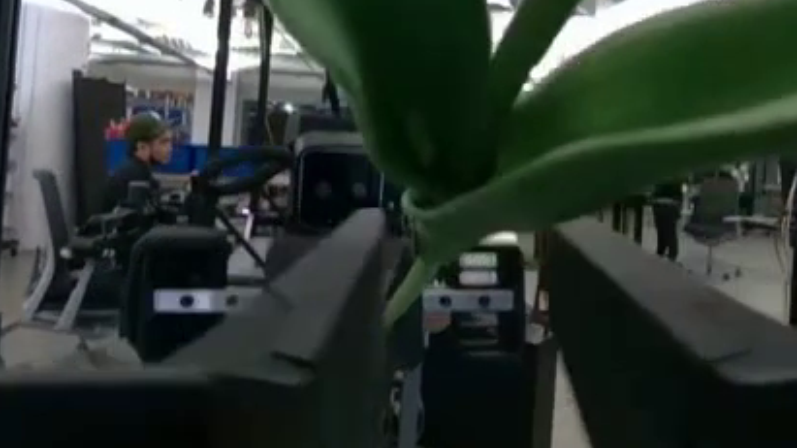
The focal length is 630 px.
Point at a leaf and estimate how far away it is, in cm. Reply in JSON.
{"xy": [766, 70], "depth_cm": 6.5}
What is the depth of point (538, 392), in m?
2.620
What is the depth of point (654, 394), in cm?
6.9
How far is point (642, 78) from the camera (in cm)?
7.2
